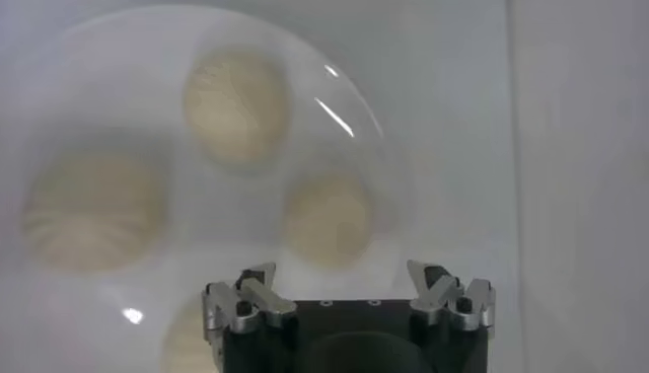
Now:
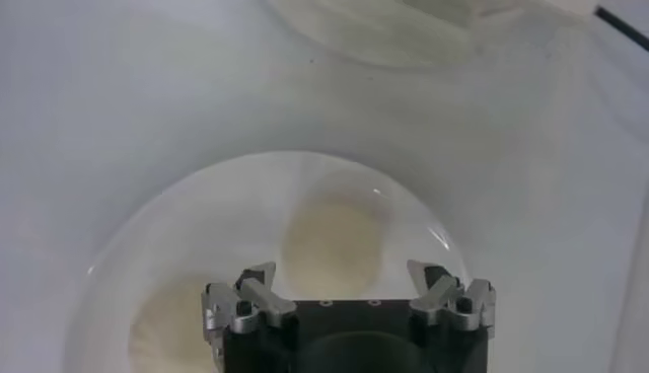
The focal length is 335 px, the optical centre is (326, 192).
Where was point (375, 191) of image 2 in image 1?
[264, 42]
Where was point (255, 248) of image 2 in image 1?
[152, 119]
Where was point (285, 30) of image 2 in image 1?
out of view
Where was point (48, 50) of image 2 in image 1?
out of view
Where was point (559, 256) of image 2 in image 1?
[452, 100]
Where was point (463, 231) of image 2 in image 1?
[362, 84]
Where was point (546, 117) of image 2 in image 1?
out of view
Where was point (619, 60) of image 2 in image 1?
out of view
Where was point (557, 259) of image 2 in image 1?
[451, 103]
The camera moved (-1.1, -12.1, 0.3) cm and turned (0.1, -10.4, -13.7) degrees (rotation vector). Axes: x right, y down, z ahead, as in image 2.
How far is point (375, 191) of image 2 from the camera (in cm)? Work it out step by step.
Same point in image 1: (264, 42)
Lens distortion: small
Corrected for the turn = (264, 42) rotated by (-0.1, 10.4, 13.7) degrees = (362, 41)
Parallax in y = 41 - 191 = -150 px
Pixels from centre = 41 - 192 = -151 px
Depth = (focal length · move down - pixels from centre · move ahead) / parallax = (335 · (-12.1) - (-151) · 0.3) / (-150) = (-4053.5 - (-45.3)) / (-150) = -4008.2 / (-150) = 26.7 cm
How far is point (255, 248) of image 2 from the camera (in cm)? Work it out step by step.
Same point in image 1: (152, 119)
Lens distortion: small
Corrected for the turn = (152, 119) rotated by (-0.1, 10.4, 13.7) degrees = (243, 95)
Parallax in y = 95 - 248 = -153 px
Pixels from centre = 95 - 192 = -97 px
Depth = (focal length · move down - pixels from centre · move ahead) / parallax = (335 · (-12.1) - (-97) · 0.3) / (-153) = (-4053.5 - (-29.1)) / (-153) = -4024.4 / (-153) = 26.3 cm
